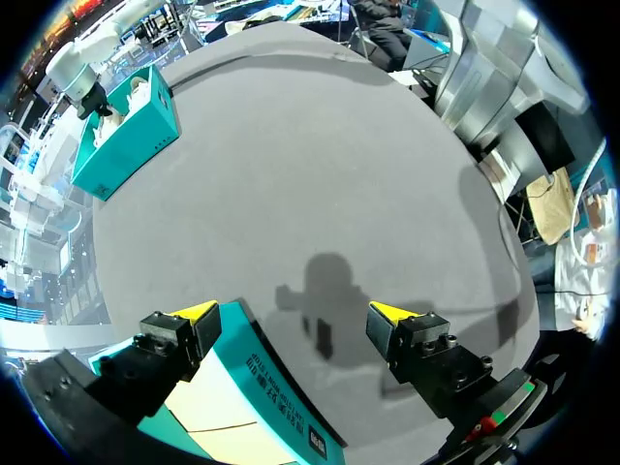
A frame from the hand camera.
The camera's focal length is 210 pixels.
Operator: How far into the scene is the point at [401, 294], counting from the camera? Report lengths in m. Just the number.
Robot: 0.299
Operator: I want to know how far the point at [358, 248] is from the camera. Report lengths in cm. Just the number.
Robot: 32.1
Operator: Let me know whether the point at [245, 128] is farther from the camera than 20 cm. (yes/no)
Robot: yes
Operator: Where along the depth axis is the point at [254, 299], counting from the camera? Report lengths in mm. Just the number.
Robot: 305
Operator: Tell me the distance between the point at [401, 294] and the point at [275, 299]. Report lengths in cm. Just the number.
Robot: 20.4
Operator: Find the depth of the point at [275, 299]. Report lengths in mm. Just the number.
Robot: 305
